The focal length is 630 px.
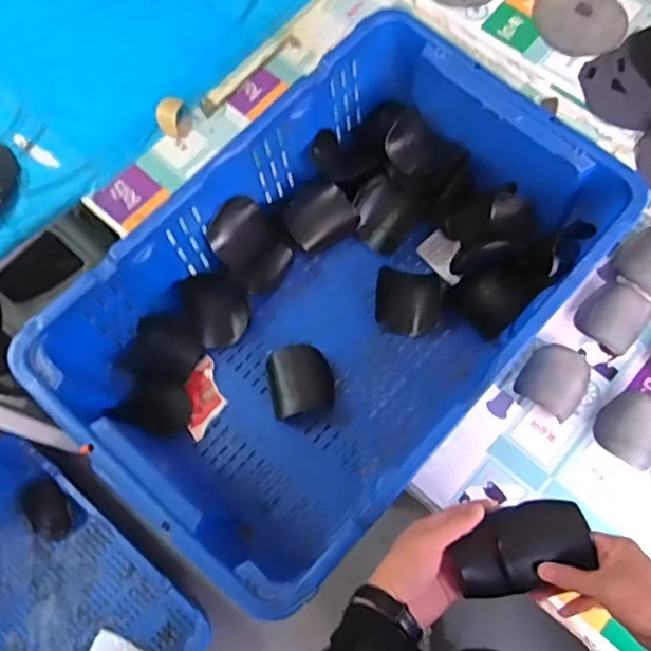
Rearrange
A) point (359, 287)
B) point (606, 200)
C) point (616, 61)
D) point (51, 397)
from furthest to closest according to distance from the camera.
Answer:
point (616, 61), point (359, 287), point (606, 200), point (51, 397)

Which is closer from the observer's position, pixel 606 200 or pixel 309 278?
pixel 606 200

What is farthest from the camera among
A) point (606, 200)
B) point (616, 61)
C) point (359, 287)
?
point (616, 61)

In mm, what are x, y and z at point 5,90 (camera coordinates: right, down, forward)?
(-518, -381, 1079)

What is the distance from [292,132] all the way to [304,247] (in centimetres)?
15.5

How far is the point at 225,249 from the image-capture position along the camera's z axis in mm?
873

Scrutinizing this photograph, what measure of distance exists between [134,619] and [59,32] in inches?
50.14

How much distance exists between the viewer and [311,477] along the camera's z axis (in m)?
0.82

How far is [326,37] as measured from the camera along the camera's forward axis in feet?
3.53

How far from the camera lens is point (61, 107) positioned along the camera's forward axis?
1064mm

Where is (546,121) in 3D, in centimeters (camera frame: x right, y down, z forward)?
(28.2, -25.9, 80.1)

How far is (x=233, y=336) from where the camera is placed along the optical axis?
0.86 m

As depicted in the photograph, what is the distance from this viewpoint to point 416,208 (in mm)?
913

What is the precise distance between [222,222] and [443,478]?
46.0 cm

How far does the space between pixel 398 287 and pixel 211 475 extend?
358 millimetres

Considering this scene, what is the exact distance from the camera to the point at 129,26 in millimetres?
1107

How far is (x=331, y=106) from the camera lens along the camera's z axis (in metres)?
0.91

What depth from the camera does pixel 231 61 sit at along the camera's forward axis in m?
1.07

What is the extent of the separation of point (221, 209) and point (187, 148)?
196 mm

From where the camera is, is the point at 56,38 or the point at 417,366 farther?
the point at 56,38

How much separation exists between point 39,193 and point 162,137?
205mm

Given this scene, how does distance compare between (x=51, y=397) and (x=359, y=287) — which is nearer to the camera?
(x=51, y=397)

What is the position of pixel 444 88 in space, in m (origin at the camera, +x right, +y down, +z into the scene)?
(0.161, -0.318, 0.858)
